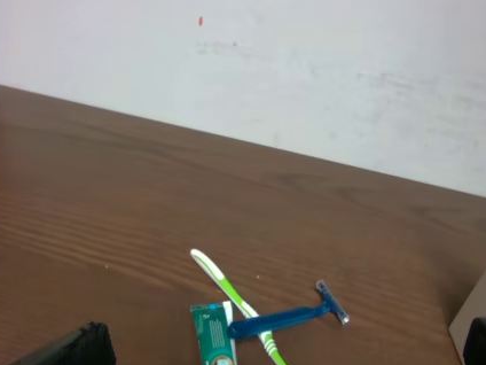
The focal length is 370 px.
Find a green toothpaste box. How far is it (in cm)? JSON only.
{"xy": [212, 315], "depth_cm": 29.3}
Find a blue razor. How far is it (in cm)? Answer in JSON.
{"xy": [248, 327], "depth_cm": 28.5}
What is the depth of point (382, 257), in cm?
42.1
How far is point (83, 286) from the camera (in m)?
0.31
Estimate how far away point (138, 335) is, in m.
0.28
